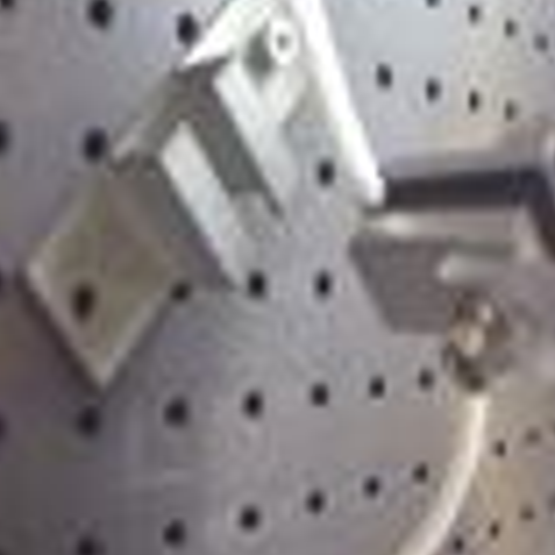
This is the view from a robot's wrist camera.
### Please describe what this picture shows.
The picture shows a blurry view of a grey surface with rows of dark holes, on which there are angular grey metal-looking pieces, a pale rod-like strip and a pale cable attached to a shiny round connector.

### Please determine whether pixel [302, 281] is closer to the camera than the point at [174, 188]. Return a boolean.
False

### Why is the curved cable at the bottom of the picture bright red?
The curved cable is not red; it is a pale, whitish colour.

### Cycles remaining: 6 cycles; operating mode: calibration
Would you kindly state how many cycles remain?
There are 6 cycles remaining.

